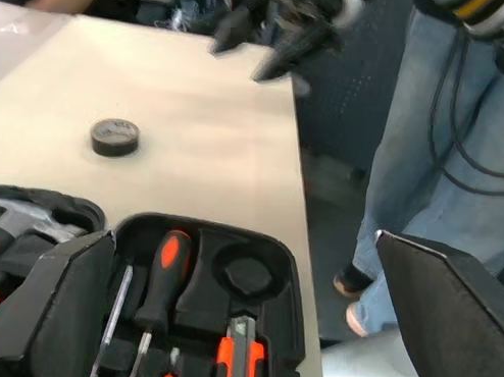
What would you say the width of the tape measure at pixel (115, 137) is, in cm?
approximately 4.7 cm
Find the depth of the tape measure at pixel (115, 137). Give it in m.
approximately 0.426 m
